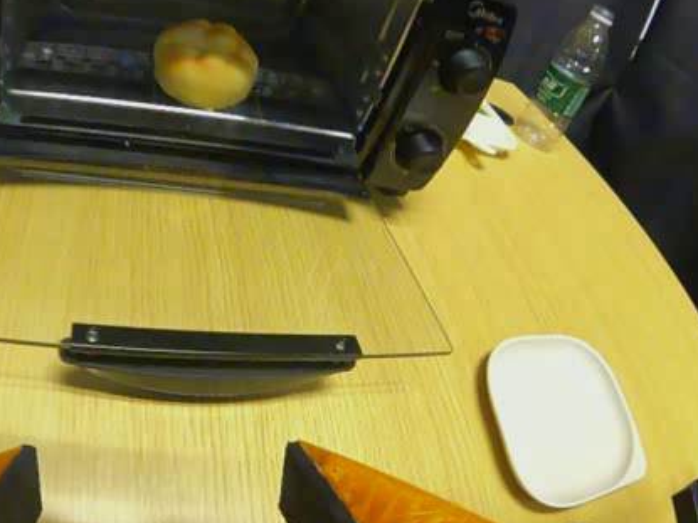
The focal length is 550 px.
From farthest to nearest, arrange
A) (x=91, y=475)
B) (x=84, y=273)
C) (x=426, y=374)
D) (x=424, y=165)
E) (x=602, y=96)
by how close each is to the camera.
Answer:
(x=602, y=96), (x=424, y=165), (x=426, y=374), (x=84, y=273), (x=91, y=475)

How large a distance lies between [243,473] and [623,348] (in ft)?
1.021

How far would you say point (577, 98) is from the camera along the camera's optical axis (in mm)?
537

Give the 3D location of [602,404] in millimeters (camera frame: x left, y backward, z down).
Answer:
(-176, -320, 105)

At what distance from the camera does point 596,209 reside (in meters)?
0.536

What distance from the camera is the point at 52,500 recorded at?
0.537 ft

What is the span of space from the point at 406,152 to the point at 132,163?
0.550 feet

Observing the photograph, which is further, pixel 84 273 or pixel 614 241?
pixel 614 241

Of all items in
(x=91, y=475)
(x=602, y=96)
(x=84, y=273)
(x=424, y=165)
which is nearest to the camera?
(x=91, y=475)

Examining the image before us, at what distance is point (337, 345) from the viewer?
23.9 centimetres

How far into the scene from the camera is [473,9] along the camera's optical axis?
26.9 cm

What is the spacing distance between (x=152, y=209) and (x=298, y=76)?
158mm

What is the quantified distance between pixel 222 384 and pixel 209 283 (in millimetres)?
74

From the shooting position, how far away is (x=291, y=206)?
0.343 meters

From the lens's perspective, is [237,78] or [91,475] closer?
[91,475]

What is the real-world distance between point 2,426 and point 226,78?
248mm

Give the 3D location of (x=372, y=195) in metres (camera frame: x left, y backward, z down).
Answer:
(-0.018, -0.383, -0.052)

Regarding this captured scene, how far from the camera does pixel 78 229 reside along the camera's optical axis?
0.855 feet

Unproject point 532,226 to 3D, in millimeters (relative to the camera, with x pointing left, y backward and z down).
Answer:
(-161, -448, -31)

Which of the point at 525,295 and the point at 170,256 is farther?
the point at 525,295

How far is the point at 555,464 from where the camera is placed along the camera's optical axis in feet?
0.890

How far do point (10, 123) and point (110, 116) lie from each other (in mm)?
59

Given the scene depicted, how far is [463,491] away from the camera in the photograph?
243 millimetres
